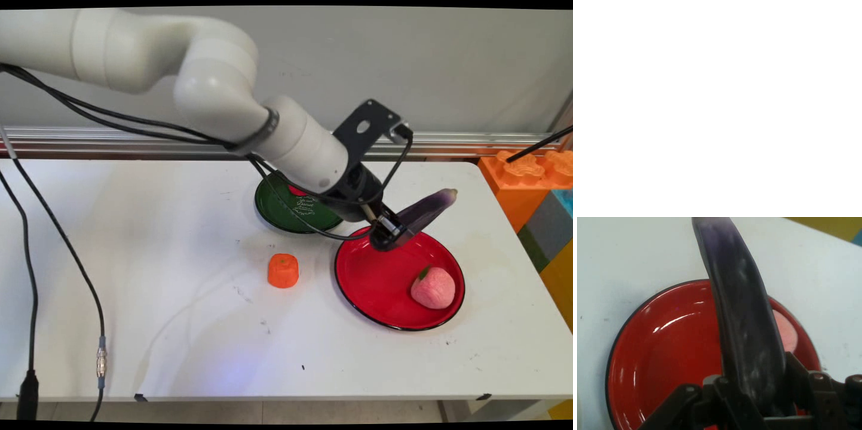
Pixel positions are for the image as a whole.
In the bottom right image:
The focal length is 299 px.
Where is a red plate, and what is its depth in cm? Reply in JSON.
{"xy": [664, 358], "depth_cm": 36.8}
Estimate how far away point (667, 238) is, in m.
0.45
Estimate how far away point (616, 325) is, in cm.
38.2
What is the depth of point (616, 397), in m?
0.32
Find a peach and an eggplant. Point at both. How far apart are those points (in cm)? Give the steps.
Peach: at (785, 331), depth ≈ 35.6 cm
Eggplant: at (743, 324), depth ≈ 16.9 cm
Gap in the image plane ≈ 7.5 cm
Depth gap = 35.6 − 16.9 = 18.7 cm
Total distance = √(gap in the image plane² + depth gap²) = √(7.5² + 18.7²) = 20.1 cm
